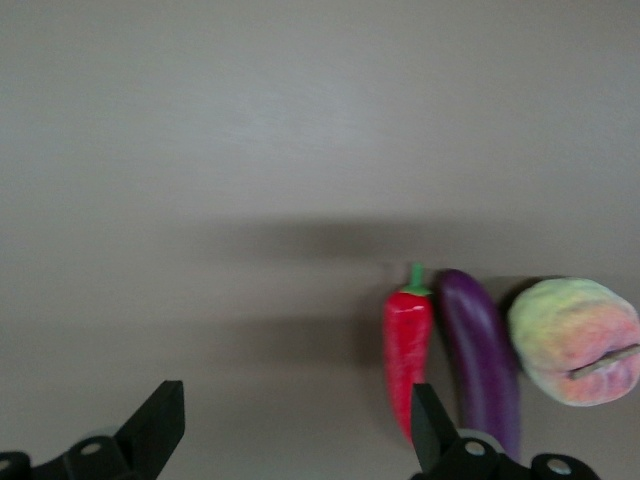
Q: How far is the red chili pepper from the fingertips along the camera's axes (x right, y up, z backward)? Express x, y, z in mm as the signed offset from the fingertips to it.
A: (69, 5, -103)
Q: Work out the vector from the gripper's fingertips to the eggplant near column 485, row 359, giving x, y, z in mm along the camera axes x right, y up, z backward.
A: (123, -18, -104)
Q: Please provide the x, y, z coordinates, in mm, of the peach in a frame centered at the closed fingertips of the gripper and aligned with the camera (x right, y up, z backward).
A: (160, 11, -64)
